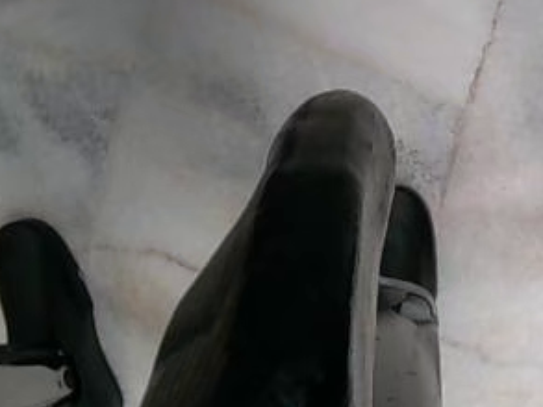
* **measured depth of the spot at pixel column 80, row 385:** 636 millimeters.
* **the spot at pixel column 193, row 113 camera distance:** 635 millimeters.
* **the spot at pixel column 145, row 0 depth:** 634 millimeters.
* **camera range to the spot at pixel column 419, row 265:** 582 millimeters.
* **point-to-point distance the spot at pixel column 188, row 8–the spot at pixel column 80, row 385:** 317 millimeters.
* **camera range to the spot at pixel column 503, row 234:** 598 millimeters.
